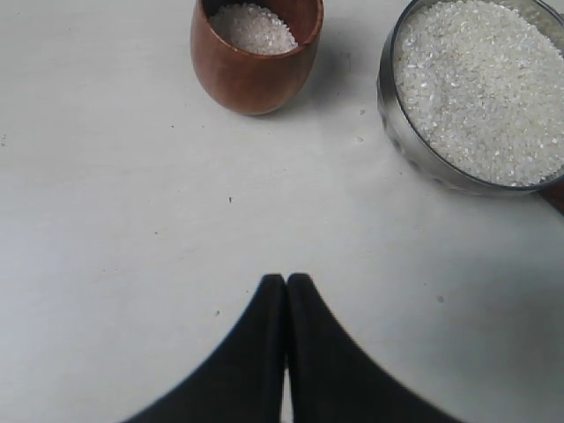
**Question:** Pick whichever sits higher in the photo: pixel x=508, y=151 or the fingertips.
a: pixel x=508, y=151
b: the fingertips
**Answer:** a: pixel x=508, y=151

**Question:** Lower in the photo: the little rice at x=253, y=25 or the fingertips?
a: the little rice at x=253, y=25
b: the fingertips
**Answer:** b: the fingertips

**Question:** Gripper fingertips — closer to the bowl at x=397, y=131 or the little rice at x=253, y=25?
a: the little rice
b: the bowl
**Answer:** b: the bowl

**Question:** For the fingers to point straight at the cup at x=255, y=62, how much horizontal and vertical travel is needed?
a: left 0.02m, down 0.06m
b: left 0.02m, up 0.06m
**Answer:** b: left 0.02m, up 0.06m

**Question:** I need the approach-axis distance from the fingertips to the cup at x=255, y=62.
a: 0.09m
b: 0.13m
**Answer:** b: 0.13m

